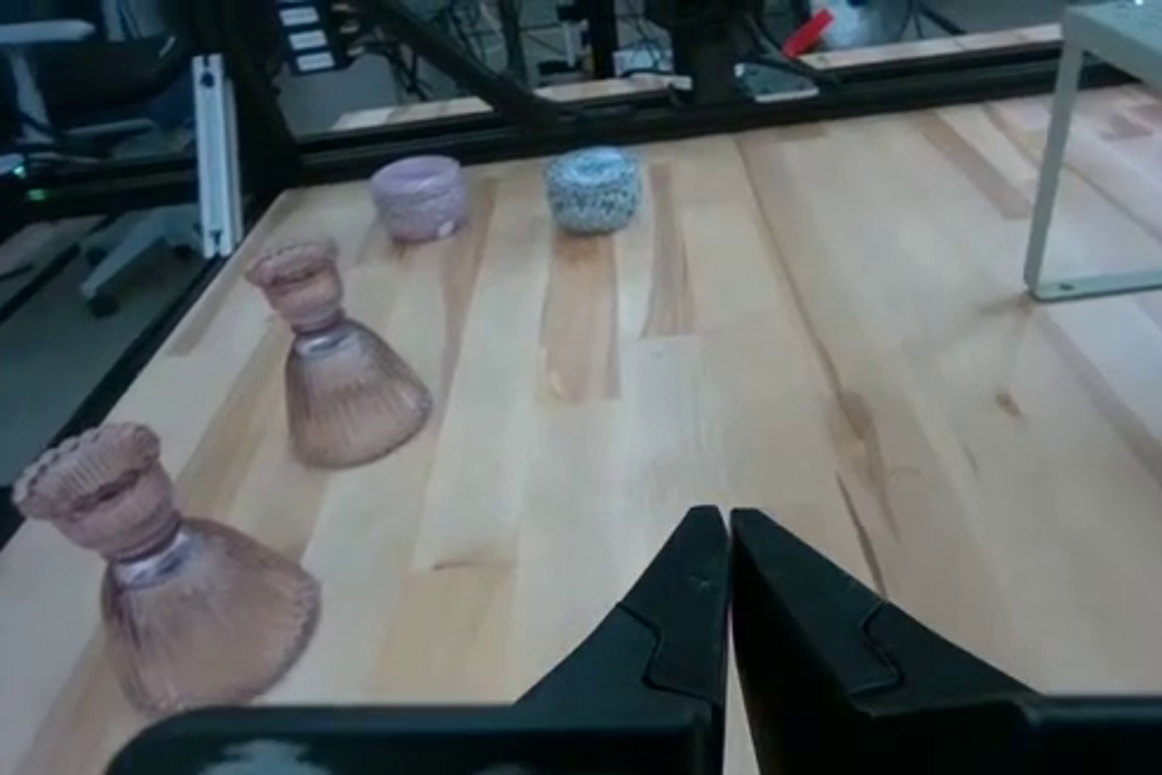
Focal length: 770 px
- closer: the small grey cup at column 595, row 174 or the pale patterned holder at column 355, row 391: The pale patterned holder.
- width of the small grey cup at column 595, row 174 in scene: 2.3 in.
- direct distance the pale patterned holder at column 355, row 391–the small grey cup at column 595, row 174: 8.6 in.
